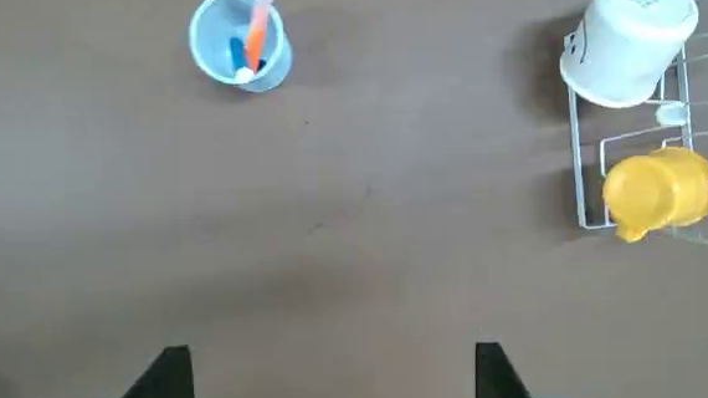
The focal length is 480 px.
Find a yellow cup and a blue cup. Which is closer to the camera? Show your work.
Yellow cup: at (667, 187), depth ≈ 40.5 cm
Blue cup: at (222, 16), depth ≈ 48.2 cm
Compare the depths: 40.5 < 48.2
Closer: yellow cup
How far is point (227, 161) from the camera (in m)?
0.563
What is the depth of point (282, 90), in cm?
55.7
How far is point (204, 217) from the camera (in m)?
0.568
